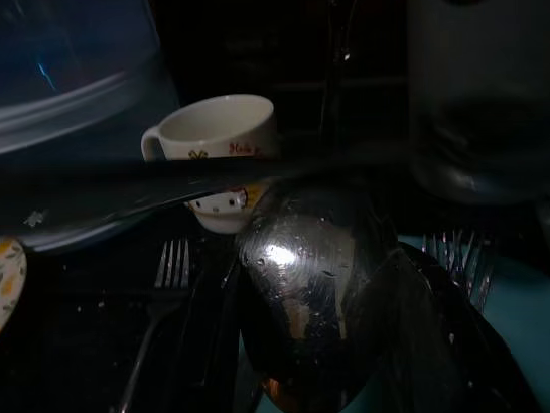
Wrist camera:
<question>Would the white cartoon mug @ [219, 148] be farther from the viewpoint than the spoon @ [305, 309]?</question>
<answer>yes</answer>
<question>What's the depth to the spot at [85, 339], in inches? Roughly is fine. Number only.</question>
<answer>10</answer>
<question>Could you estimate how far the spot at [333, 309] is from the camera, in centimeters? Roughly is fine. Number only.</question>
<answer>9</answer>
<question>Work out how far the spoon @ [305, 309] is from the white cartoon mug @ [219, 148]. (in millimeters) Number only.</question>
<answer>189</answer>
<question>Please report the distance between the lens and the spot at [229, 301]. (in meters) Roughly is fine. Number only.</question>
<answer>0.08</answer>
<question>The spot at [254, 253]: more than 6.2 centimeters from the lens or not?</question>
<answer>yes</answer>
